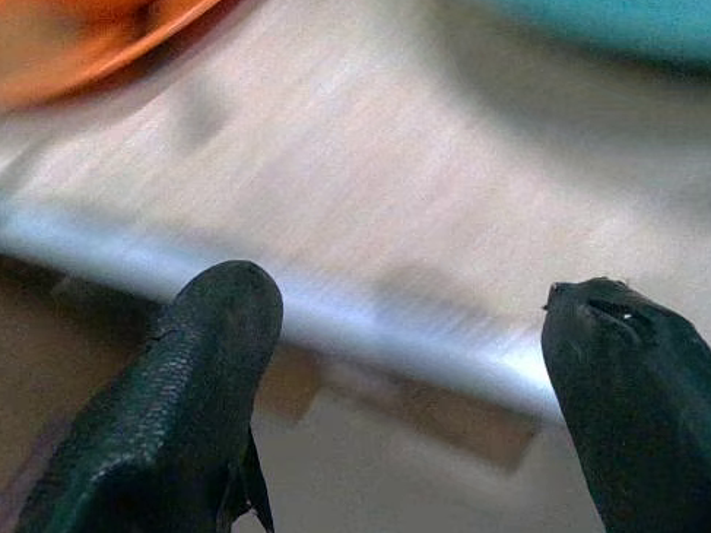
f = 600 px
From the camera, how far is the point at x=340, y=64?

20.3 cm

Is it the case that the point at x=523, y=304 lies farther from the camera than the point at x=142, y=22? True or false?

false

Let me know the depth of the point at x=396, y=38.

19.9 cm

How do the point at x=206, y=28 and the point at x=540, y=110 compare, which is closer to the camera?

the point at x=540, y=110

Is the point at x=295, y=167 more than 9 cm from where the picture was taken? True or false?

true

